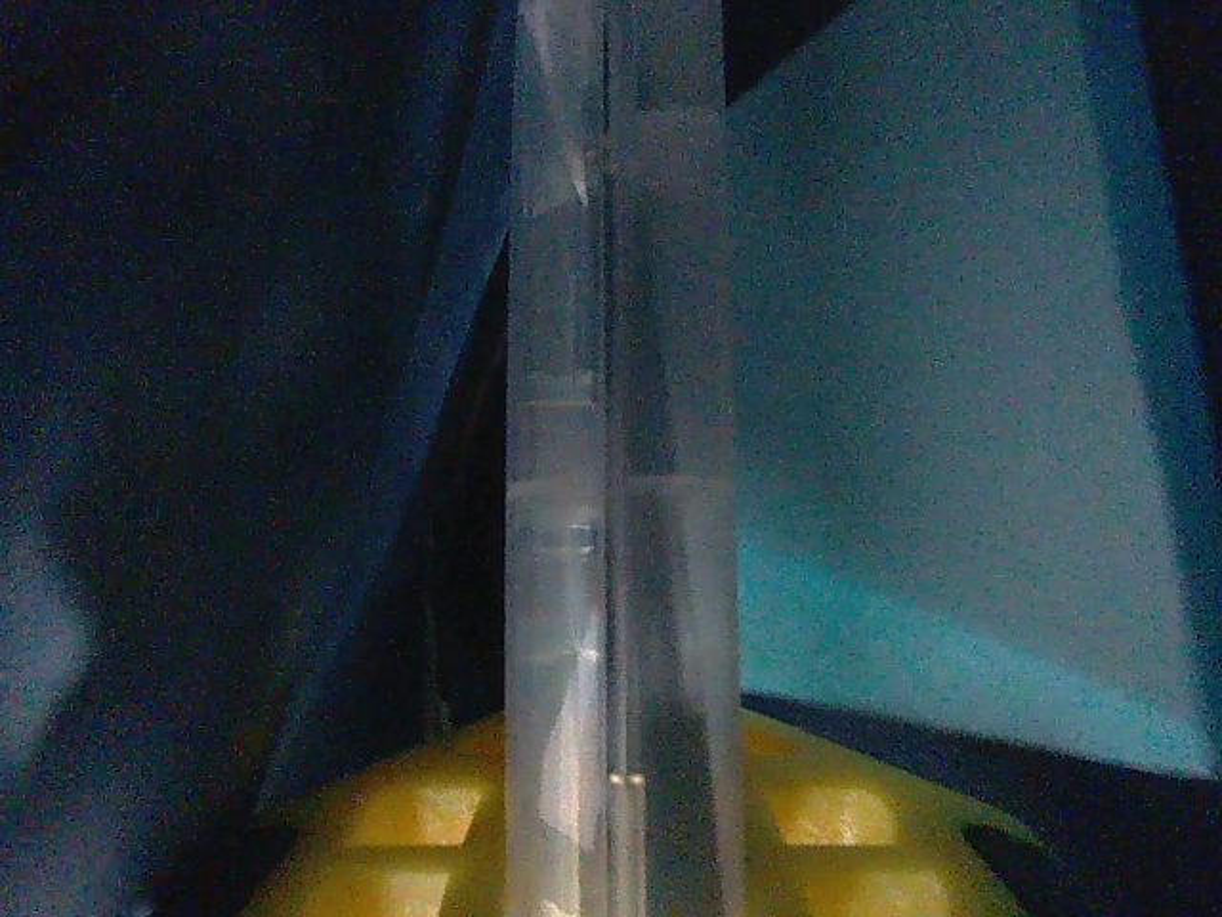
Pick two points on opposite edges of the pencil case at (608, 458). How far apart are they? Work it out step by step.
Real size ≈ 1.8 cm
Edge pixels: (506, 458), (730, 458)
Size in pixels = 730 − 506 = 224 px
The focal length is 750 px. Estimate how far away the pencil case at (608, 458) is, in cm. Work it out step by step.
Depth = focal length × real size ÷ size in pixels = 750 × 1.8 ÷ 224 = 6.0 cm
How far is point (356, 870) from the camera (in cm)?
5.8
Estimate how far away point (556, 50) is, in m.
0.066
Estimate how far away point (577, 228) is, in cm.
6.4
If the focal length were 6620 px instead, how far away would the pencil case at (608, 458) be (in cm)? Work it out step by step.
Depth = focal length × real size ÷ size in pixels = 6620 × 1.8 ÷ 224 = 53.2 cm
